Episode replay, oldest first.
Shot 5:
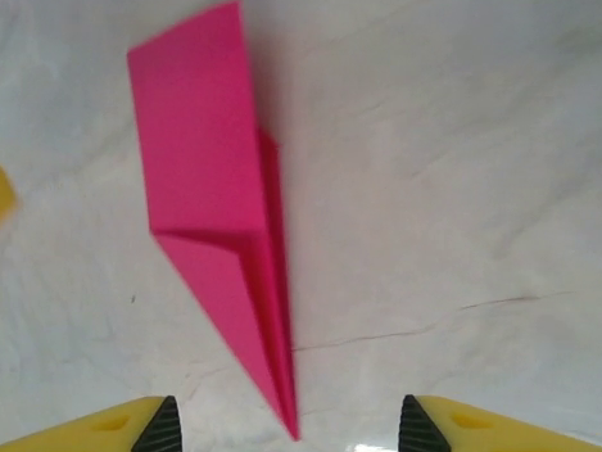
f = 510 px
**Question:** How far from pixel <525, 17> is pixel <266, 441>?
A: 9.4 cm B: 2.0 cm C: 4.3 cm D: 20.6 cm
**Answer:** D: 20.6 cm

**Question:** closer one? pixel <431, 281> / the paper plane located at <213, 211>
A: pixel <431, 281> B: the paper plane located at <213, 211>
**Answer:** A: pixel <431, 281>

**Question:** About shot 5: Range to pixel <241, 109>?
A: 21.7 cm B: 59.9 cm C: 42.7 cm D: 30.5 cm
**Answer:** A: 21.7 cm

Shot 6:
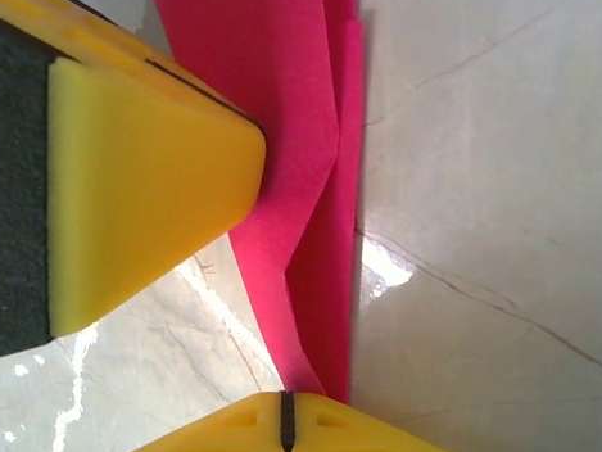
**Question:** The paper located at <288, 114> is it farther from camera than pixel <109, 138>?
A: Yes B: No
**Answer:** A: Yes

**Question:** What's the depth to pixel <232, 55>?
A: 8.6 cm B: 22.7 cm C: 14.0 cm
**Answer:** A: 8.6 cm

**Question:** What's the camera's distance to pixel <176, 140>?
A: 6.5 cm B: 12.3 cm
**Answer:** A: 6.5 cm

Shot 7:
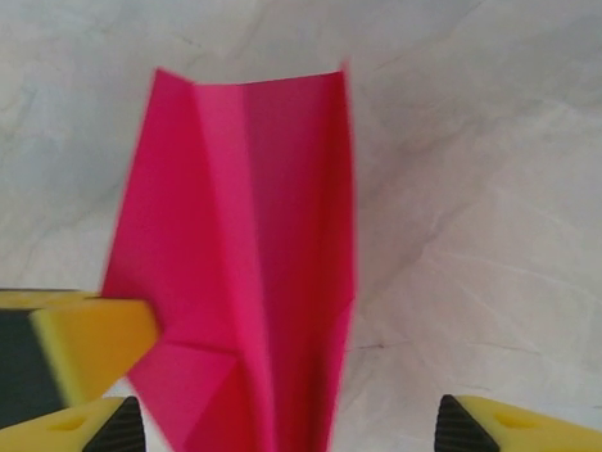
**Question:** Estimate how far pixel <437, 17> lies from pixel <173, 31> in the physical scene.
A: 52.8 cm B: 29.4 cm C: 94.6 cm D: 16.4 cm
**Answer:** D: 16.4 cm

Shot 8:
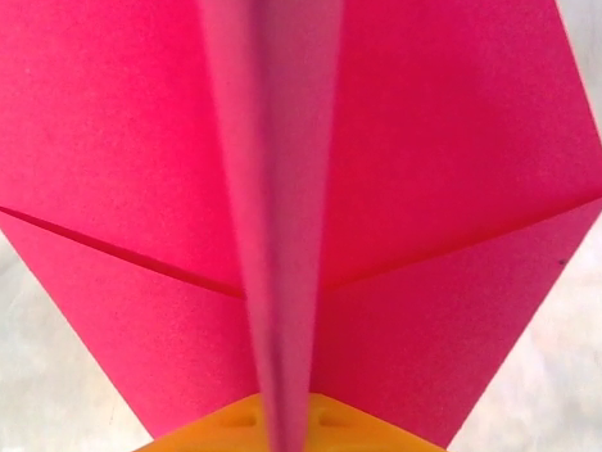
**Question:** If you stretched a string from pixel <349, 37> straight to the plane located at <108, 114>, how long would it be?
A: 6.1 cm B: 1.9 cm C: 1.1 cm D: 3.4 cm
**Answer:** A: 6.1 cm

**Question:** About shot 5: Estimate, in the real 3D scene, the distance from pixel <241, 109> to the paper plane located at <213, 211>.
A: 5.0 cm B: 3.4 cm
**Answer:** A: 5.0 cm

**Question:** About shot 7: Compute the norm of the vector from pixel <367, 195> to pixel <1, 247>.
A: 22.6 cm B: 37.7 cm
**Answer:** B: 37.7 cm

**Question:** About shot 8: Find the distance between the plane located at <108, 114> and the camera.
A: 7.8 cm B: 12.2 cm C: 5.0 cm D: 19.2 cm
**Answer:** B: 12.2 cm

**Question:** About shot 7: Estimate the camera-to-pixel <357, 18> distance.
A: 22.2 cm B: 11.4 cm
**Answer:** A: 22.2 cm

